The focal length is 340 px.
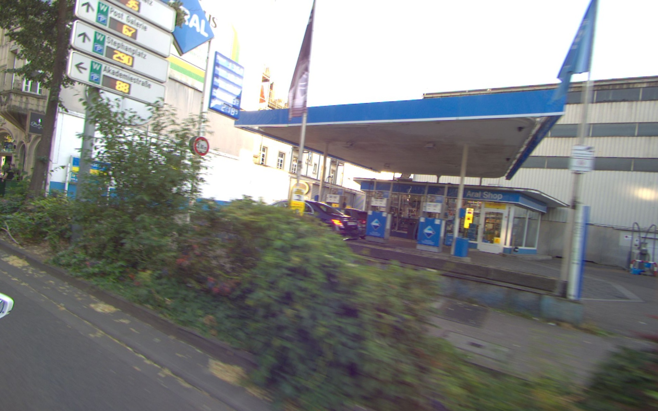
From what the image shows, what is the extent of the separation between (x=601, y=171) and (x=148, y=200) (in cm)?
2573

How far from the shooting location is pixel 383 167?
18285 mm

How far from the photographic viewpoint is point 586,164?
5452 millimetres

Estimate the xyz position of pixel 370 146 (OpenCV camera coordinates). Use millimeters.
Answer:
(1732, -2809, 14527)

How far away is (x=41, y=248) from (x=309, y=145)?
1118 cm

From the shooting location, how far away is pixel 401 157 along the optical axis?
52.3 ft

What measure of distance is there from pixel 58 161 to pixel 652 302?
22.8 m

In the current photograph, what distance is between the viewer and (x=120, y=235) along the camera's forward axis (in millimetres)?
5079

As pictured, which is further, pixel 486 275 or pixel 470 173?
pixel 470 173

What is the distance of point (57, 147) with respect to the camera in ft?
52.0

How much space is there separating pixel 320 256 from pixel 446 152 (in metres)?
11.9

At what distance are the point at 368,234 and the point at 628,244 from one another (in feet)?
59.0

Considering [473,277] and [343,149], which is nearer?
[473,277]

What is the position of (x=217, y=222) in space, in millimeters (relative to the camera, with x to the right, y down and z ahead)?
(-1474, 103, 4393)

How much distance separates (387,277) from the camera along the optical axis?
7.10 metres

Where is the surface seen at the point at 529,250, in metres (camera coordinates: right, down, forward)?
(11.60, 2.03, 19.71)

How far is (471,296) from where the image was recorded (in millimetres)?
6215

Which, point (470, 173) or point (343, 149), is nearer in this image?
point (343, 149)

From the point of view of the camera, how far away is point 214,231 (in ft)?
15.4

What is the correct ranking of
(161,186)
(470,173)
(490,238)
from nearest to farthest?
(161,186)
(470,173)
(490,238)

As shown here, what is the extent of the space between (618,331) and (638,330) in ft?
1.56

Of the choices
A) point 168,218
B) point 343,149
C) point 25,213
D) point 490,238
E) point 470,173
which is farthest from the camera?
point 490,238

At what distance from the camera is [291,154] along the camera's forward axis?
38912 mm
